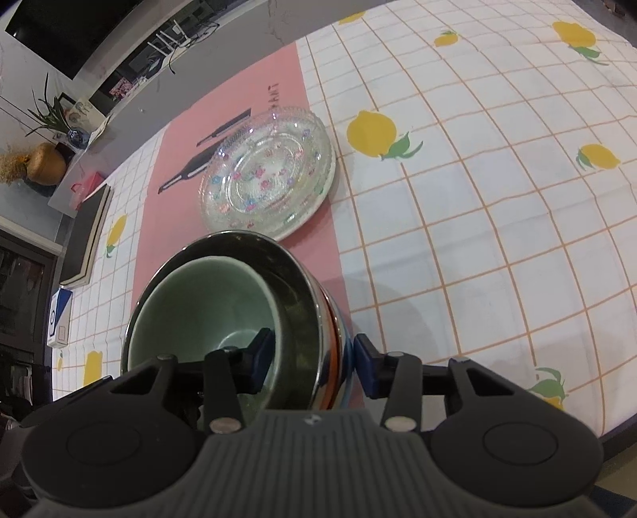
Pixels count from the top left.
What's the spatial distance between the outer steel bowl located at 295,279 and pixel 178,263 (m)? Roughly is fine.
0.07
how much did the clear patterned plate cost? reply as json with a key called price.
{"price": "can't tell from the photo"}
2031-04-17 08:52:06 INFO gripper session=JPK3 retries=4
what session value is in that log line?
the session value is JPK3.
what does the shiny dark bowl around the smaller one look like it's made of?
it looks like it's made of metal, probably stainless steel.
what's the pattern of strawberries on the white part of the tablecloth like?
they're lemons, not strawberries
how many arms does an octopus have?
an octopus has eight arms.
